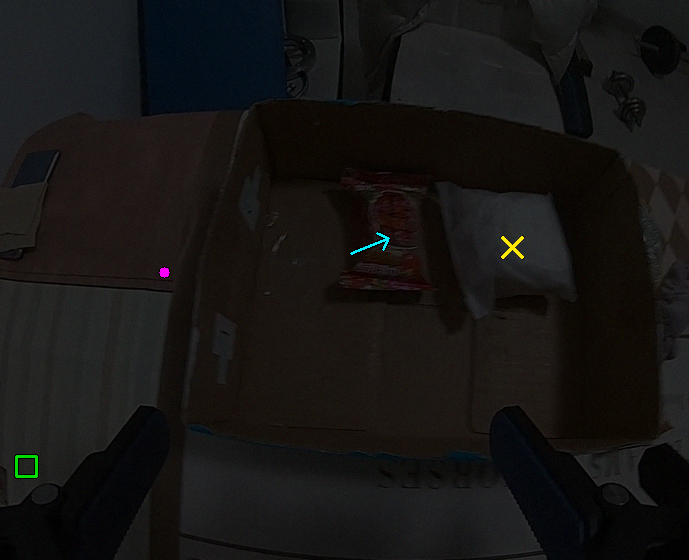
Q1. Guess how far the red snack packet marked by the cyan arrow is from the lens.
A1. Its depth is about 343 millimetres.

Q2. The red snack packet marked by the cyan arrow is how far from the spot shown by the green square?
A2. roughly 471 millimetres

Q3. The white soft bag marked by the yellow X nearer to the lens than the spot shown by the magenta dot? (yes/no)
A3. Yes

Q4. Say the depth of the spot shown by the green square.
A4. Roughly 313 millimetres from the viewpoint.

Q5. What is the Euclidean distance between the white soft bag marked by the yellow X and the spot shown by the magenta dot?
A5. About 338 millimetres, straight-line.

